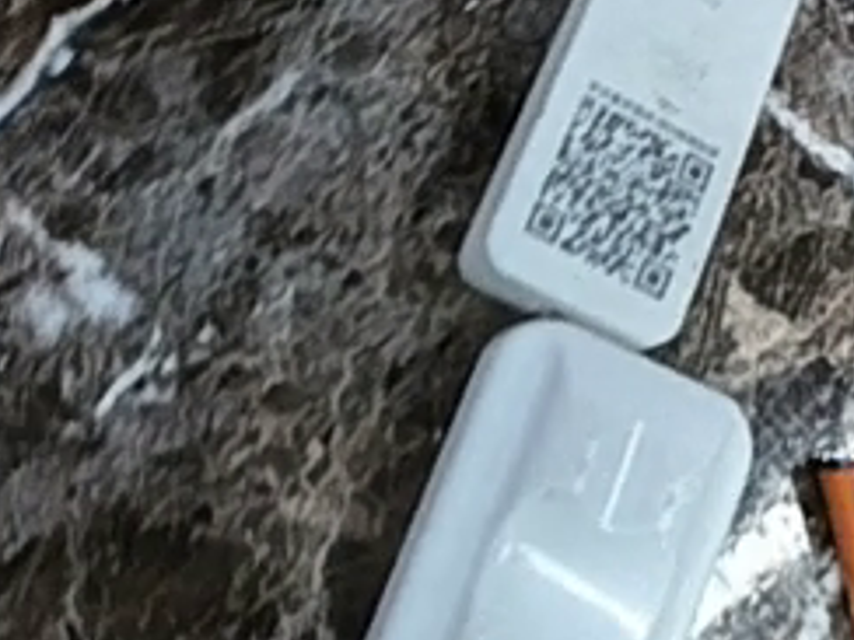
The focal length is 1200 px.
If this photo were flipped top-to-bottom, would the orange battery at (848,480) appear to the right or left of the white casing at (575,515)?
right
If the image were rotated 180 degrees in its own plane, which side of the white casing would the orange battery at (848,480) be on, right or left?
left
